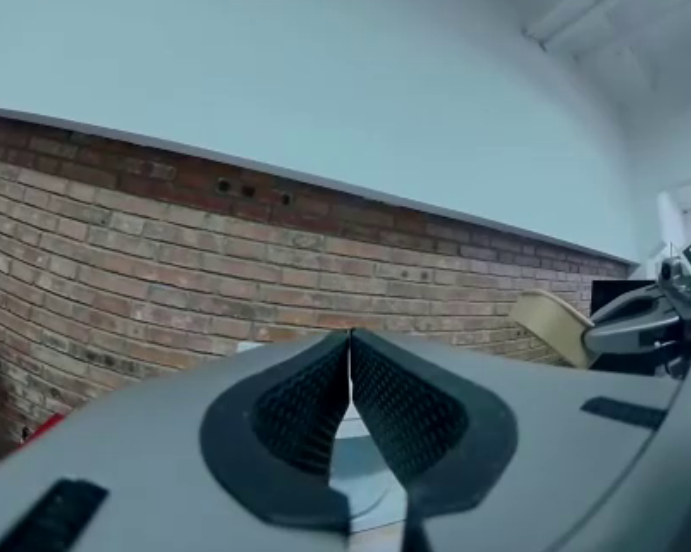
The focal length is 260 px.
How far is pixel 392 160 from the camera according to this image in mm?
743

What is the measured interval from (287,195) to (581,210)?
164.1 centimetres

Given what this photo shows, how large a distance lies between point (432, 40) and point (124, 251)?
1.390 meters

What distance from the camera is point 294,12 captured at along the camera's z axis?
576mm

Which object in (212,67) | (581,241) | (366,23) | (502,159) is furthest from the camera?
(581,241)

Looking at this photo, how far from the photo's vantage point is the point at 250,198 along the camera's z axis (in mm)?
734

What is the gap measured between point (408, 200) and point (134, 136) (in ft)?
2.707

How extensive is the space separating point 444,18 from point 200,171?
128.3 centimetres

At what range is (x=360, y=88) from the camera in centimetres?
68.4

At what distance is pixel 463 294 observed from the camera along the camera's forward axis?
1032 mm

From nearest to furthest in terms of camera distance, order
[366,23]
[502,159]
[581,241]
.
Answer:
1. [366,23]
2. [502,159]
3. [581,241]

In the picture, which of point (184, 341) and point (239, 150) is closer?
point (239, 150)

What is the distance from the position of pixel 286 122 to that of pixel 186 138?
276mm

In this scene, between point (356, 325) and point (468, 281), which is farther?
point (468, 281)

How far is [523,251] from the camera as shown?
3.822 ft

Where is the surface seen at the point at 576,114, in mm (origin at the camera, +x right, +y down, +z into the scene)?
(1659, -1018, 1220)

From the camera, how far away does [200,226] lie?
0.695 meters

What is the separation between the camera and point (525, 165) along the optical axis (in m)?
0.978

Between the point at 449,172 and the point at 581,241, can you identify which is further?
the point at 581,241

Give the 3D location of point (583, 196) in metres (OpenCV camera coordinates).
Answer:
(1.456, -0.389, 1.204)

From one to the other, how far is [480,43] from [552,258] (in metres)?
1.240

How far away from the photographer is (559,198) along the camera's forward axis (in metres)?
1.092

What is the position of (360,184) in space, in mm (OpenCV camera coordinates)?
(43, -261, 713)
